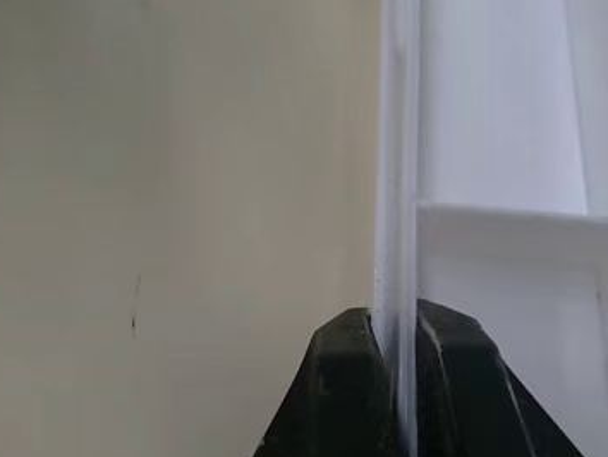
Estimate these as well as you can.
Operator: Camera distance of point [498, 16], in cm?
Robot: 13.7cm
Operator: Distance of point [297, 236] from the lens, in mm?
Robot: 136mm
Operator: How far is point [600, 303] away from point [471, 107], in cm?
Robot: 4.3cm
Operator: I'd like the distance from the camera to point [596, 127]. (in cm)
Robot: 12.7cm
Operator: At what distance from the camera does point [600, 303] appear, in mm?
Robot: 113mm
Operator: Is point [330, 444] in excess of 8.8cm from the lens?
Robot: no
